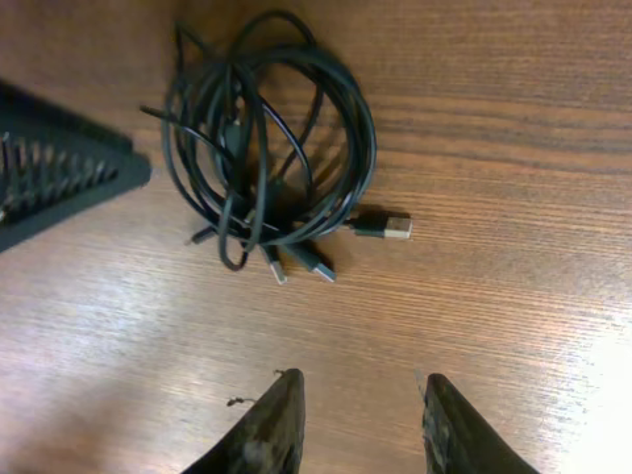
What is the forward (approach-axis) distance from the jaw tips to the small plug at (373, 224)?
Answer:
14.2 centimeters or so.
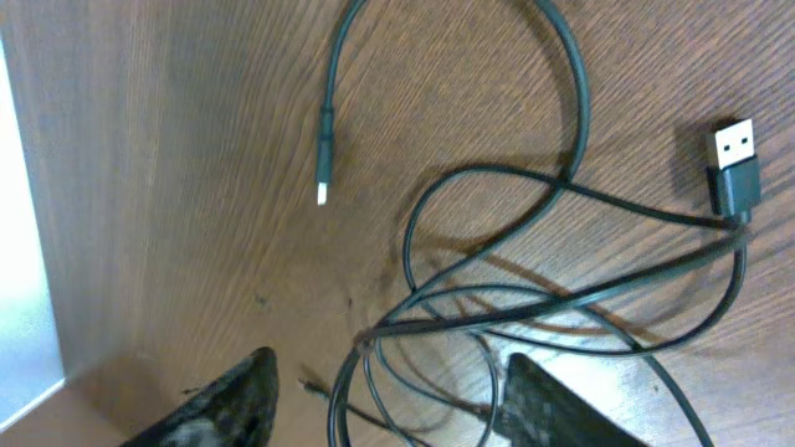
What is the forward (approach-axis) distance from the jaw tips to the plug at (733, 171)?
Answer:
5.4 centimeters or so.
